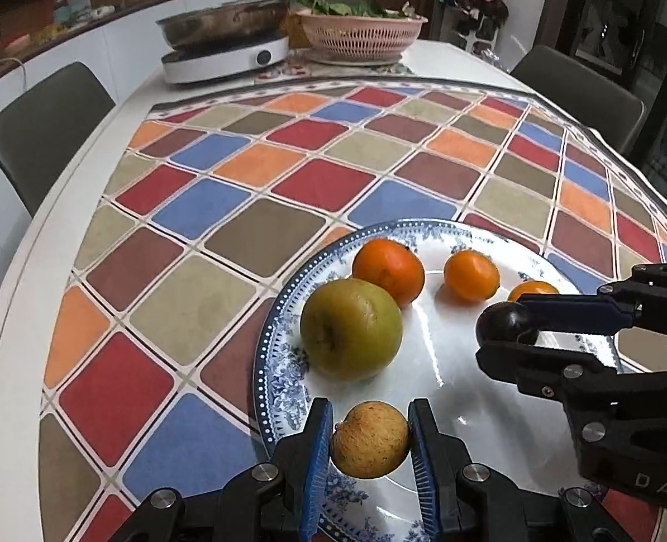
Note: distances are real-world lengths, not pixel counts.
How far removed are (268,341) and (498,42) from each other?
2.181m

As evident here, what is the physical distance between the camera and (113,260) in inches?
9.30

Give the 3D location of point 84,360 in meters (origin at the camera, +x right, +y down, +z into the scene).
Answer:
(-0.166, 0.050, 0.178)

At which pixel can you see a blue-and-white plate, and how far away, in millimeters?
[284,389], 157 millimeters

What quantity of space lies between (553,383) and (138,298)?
240 mm

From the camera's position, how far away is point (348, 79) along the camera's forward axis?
0.501m

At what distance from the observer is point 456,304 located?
198mm

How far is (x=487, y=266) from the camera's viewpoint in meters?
0.188

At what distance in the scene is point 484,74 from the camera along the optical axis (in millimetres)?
620

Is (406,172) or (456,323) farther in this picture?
(406,172)

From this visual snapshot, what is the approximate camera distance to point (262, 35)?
0.500 metres

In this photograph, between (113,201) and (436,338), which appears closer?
(436,338)

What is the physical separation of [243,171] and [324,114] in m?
0.150

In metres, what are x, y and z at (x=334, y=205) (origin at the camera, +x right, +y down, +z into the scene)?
(0.001, -0.052, 0.267)

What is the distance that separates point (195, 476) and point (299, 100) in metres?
0.445

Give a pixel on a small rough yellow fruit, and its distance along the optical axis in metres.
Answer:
[371,440], 0.091 metres

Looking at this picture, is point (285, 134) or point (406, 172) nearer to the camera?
point (406, 172)

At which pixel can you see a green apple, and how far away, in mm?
[349, 329], 143 mm

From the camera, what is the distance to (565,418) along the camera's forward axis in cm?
14.5

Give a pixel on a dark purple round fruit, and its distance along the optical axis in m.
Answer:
[501,323], 0.133 m

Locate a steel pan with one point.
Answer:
(227, 23)

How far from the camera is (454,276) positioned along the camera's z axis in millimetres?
190
